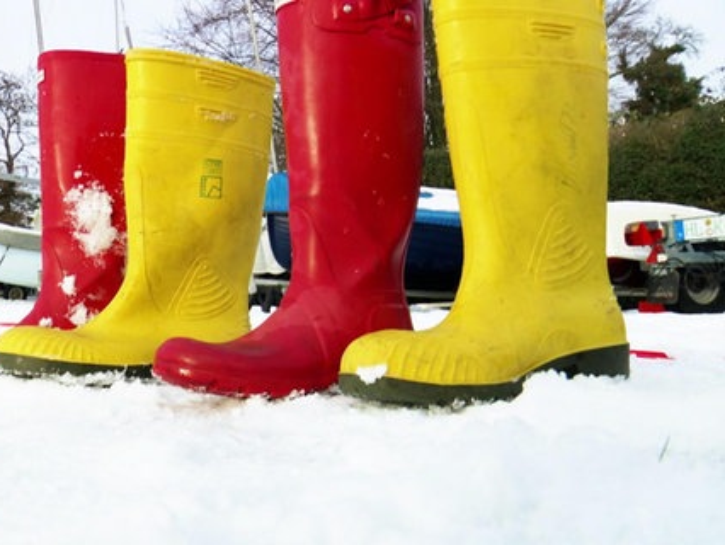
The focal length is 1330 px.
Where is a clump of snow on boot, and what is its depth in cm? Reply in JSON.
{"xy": [91, 218], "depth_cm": 168.8}
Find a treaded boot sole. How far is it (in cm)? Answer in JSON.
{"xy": [485, 392], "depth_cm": 116.6}
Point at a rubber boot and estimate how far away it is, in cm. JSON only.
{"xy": [172, 220], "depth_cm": 150.5}
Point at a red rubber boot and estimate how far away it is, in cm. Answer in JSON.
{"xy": [72, 198], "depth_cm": 169.6}
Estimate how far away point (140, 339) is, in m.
1.47
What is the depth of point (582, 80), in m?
1.26
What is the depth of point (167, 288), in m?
1.51
